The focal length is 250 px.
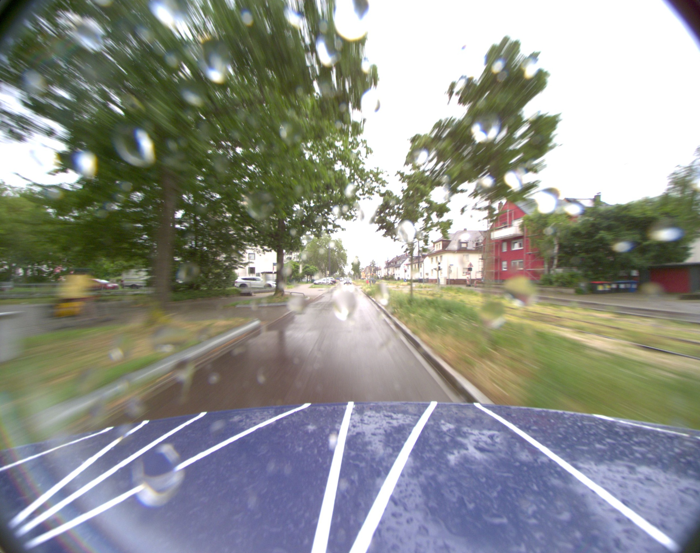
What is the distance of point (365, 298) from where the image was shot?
761 inches

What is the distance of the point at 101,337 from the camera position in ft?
19.3

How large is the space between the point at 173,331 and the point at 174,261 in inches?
430

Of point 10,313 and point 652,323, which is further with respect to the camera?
point 10,313

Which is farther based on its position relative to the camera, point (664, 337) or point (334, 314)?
point (334, 314)

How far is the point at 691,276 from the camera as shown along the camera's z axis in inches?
754

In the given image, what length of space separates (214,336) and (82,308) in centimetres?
458

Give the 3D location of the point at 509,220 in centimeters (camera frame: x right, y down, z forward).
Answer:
(2178, -810, 3385)

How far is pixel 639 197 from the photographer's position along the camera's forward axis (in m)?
22.7

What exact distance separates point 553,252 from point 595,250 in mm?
3186

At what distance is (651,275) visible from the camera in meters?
21.7

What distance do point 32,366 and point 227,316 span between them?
6.36m

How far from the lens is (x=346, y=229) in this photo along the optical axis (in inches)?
766

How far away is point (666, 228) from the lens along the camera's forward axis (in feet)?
66.9

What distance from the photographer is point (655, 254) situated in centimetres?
2128

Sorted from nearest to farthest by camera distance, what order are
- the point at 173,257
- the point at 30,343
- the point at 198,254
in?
the point at 30,343 < the point at 173,257 < the point at 198,254

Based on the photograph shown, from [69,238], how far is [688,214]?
3141cm

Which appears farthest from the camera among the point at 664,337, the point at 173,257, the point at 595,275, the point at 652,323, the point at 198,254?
the point at 595,275

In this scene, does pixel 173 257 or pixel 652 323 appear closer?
pixel 652 323

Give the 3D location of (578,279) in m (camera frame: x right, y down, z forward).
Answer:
(20.10, 0.01, 21.80)

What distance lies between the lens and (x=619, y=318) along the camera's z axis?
9.73 m

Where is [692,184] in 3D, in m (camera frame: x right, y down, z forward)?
(17.74, -4.95, 12.77)

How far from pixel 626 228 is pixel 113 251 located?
35.9 m
